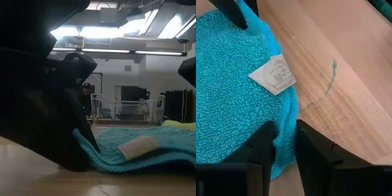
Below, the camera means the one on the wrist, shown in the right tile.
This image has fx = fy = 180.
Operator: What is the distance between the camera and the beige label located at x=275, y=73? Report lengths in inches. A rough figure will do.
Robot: 4 inches, roughly.
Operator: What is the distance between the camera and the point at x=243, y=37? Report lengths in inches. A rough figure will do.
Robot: 5 inches, roughly.
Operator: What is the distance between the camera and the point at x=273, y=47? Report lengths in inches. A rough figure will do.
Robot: 5 inches, roughly.
